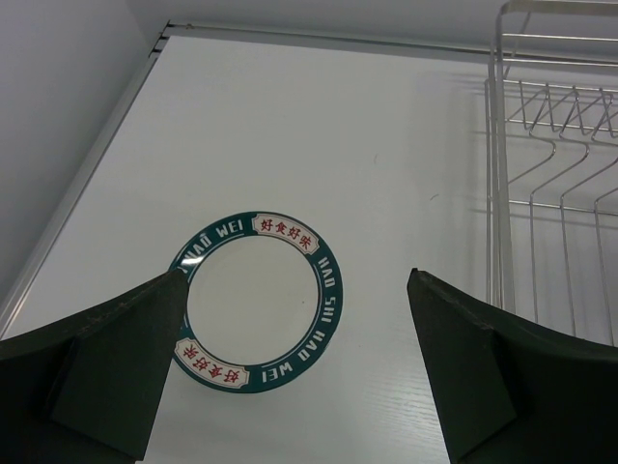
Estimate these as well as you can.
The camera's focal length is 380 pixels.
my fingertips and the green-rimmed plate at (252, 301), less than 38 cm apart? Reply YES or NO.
YES

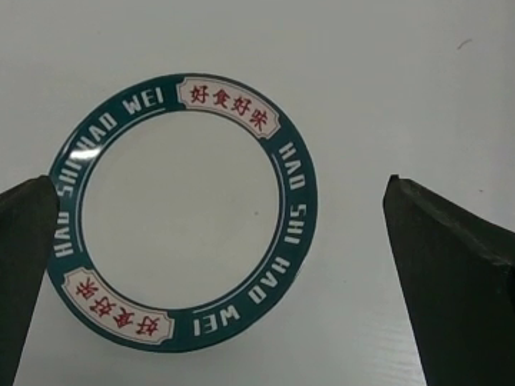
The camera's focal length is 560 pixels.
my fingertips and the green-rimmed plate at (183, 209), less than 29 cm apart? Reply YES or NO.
YES

